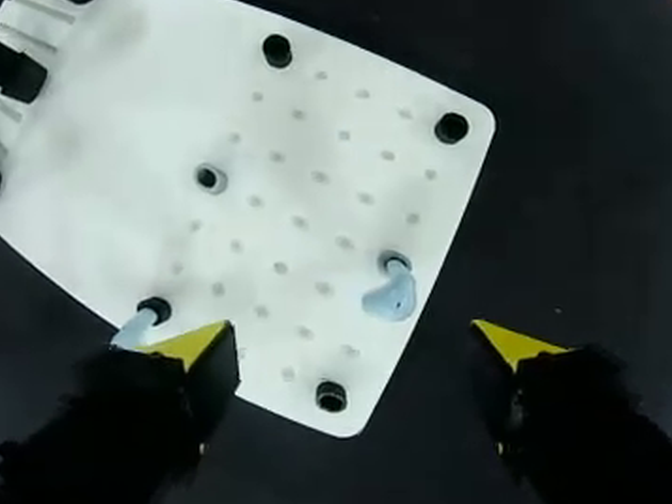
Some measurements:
depth of the pale blue earbud seen at <388, 298>
Answer in a sentence. -> Looking through the camera, the pale blue earbud seen at <388, 298> is about 12.7 cm away.
Report the depth value at the board seen at <258, 151>. Answer in a sentence. -> The board seen at <258, 151> lies at roughly 15.7 cm from the camera.
Tell me how far into the scene pixel <38, 177> sits, measured from the camera. Answer in a sentence. -> In camera coordinates, pixel <38, 177> has a depth of 15.5 cm.
How far off is pixel <592, 258> from whoever took this picture? Answer in a sentence. -> Pixel <592, 258> has a depth from the camera of 16.8 cm.
